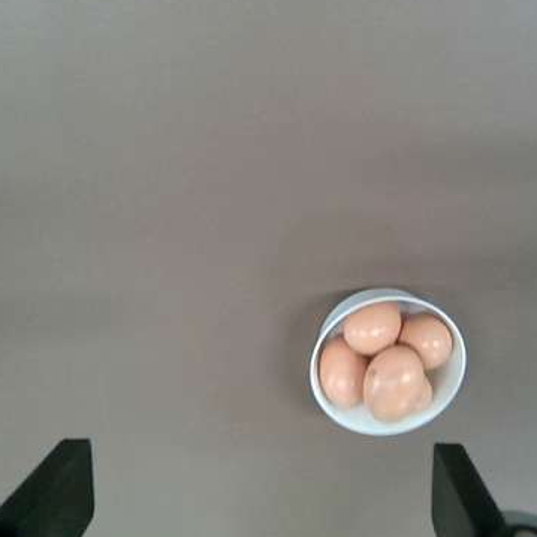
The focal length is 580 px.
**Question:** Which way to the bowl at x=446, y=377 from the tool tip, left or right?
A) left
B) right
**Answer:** B

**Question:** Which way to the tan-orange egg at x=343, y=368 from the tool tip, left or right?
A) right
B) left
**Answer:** A

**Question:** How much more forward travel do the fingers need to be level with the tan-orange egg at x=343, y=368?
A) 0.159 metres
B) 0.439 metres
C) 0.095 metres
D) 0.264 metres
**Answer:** D

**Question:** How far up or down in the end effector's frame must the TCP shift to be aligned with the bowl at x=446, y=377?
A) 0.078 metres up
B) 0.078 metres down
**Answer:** B

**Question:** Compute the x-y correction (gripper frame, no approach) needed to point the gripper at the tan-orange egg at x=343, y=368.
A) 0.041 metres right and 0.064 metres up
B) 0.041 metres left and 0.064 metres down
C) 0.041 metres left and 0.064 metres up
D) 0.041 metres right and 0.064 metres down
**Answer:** D

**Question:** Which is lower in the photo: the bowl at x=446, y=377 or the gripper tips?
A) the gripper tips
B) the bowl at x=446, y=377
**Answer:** A

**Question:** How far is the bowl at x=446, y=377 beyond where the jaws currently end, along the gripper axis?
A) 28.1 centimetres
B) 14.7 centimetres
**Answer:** A

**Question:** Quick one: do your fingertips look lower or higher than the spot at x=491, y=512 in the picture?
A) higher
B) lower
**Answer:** A

